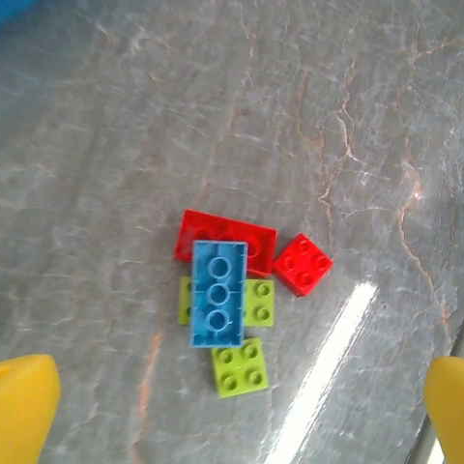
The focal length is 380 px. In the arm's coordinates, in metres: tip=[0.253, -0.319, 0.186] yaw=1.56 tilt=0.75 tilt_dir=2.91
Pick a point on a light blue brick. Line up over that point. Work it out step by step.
Light blue brick: pixel (218, 293)
Going straight down, the gripper lands at: (196, 352)
Error right in the image: about 0.011 m
Error up in the image: about 0.036 m
Image right, in the arm's axes = (cos(yaw), sin(yaw)) = (cos(1.56), sin(1.56)) = (0.011, 1.000)
Image up, in the arm's axes = (-sin(yaw), cos(yaw)) = (-1.000, 0.011)
Move = error right * image right + error up * image up = 0.011 * (0.011, 1.000) + 0.036 * (-1.000, 0.011) = (-0.036, 0.011) m
New position = tip + move = (0.253, -0.319) + (-0.036, 0.011) = (0.217, -0.308) m
Length of the move = sqrt((-0.036)^2 + 0.011^2) = 0.038 m
Lined up to begin with (within 0.02 m)? 0.038 >= 0.02, so no
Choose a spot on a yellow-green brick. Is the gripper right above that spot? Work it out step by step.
Yellow-green brick: pixel (260, 303)
Going straight down, the gripper lands at: (196, 352)
Error right in the image: about 0.042 m
Error up in the image: about 0.032 m
Image right, in the arm's axes = (cos(yaw), sin(yaw)) = (cos(1.56), sin(1.56)) = (0.011, 1.000)
Image up, in the arm's axes = (-sin(yaw), cos(yaw)) = (-1.000, 0.011)
Move = error right * image right + error up * image up = 0.042 * (0.011, 1.000) + 0.032 * (-1.000, 0.011) = (-0.032, 0.042) m
New position = tip + move = (0.253, -0.319) + (-0.032, 0.042) = (0.221, -0.277) m
Length of the move = sqrt((-0.032)^2 + 0.042^2) = 0.053 m
Lined up (within 0.02 m)? 0.053 >= 0.02, so no
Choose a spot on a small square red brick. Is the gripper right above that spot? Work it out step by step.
Small square red brick: pixel (304, 264)
Going straight down, the gripper lands at: (196, 352)
Error right in the image: about 0.071 m
Error up in the image: about 0.058 m
Image right, in the arm's axes = (cos(yaw), sin(yaw)) = (cos(1.56), sin(1.56)) = (0.011, 1.000)
Image up, in the arm's axes = (-sin(yaw), cos(yaw)) = (-1.000, 0.011)
Move = error right * image right + error up * image up = 0.071 * (0.011, 1.000) + 0.058 * (-1.000, 0.011) = (-0.057, 0.072) m
New position = tip + move = (0.253, -0.319) + (-0.057, 0.072) = (0.196, -0.247) m
Length of the move = sqrt((-0.057)^2 + 0.072^2) = 0.092 m
Lined up (within 0.02 m)? 0.092 >= 0.02, so no
